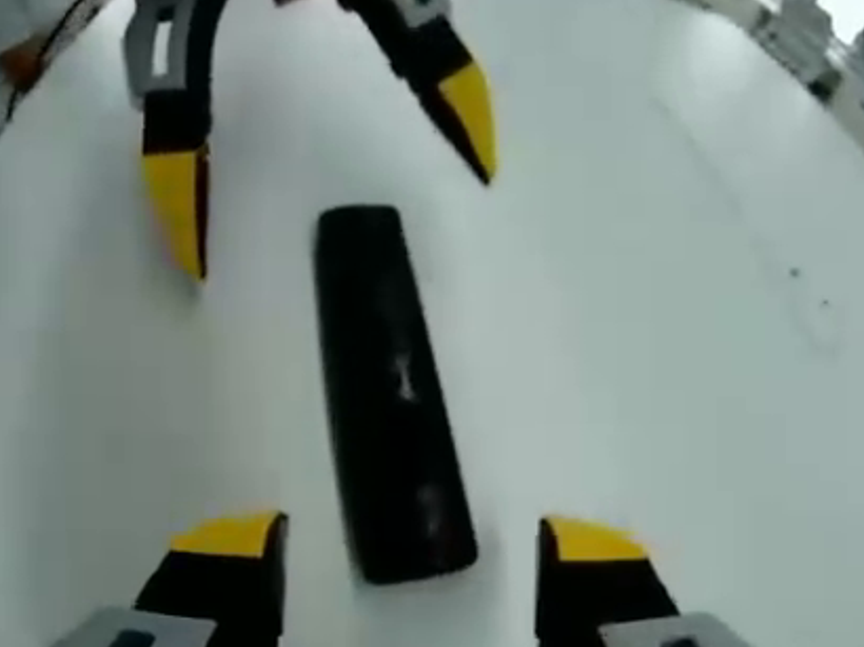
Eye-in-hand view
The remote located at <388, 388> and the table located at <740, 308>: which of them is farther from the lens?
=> The table is further away.
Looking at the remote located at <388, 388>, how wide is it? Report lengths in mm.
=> 42 mm
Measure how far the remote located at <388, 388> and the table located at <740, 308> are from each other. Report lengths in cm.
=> About 21 cm apart.
